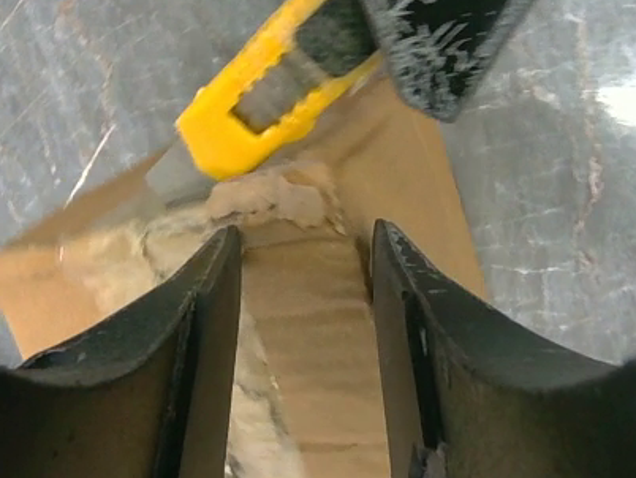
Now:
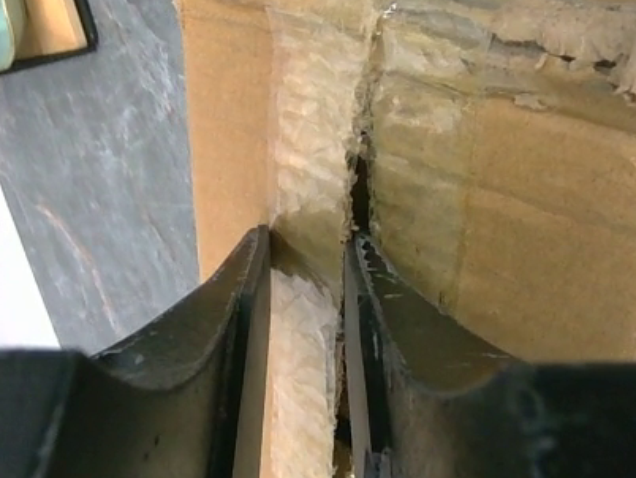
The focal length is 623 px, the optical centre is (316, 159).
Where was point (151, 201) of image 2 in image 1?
out of view
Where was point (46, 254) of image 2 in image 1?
out of view
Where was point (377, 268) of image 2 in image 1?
on the gripper
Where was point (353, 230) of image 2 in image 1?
moved
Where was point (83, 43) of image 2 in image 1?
out of view
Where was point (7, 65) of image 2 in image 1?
out of view
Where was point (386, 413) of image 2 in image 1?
on the gripper
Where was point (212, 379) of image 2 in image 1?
on the gripper
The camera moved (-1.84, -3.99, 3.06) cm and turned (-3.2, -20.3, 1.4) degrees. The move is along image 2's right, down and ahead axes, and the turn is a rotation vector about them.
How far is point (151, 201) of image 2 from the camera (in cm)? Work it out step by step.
Match in image 1: out of view, so can't triangulate
Depth by eye: about 42.5 cm
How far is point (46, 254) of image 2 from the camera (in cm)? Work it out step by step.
Match in image 1: out of view, so can't triangulate
Depth by eye: about 55.6 cm
